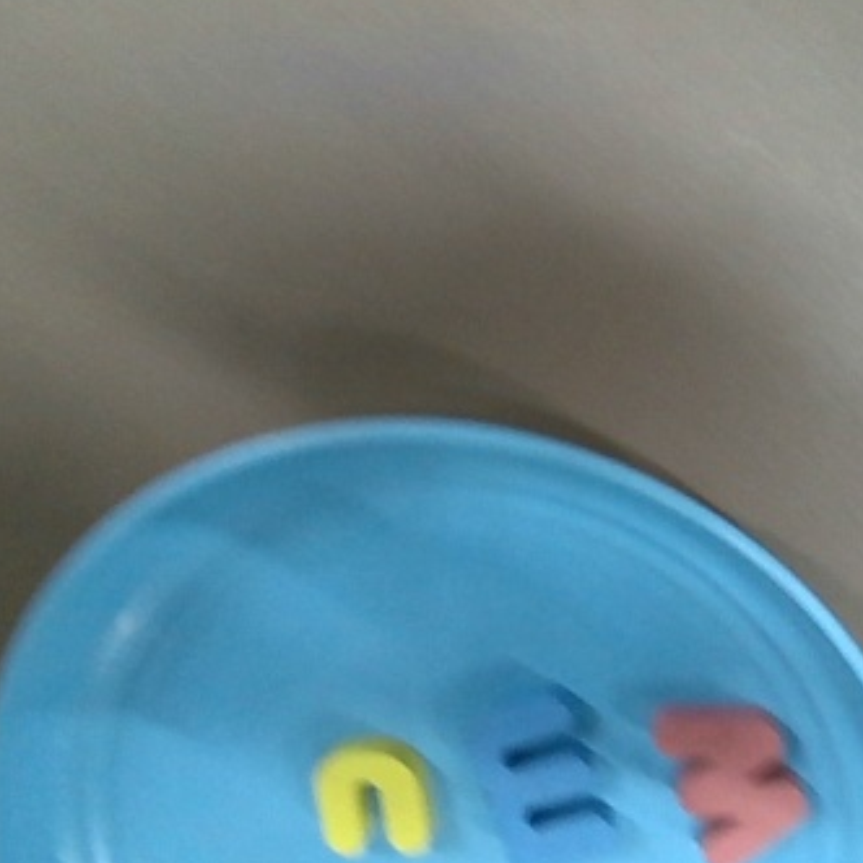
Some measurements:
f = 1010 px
Q: In 'from the camera, the blue letter @ (554, 791) is on the ___ of the yellow letter @ (380, 788)', which option is correct, right or left?
A: right
Q: Suppose the blue letter @ (554, 791) slid a tiny bit left within the picture. Would its on-screen distance from the red letter @ (736, 778) grow?
A: yes
Q: In standard pixel coordinates, does the yellow letter @ (380, 788) have a larger x-coordinate than the red letter @ (736, 778)?
A: no
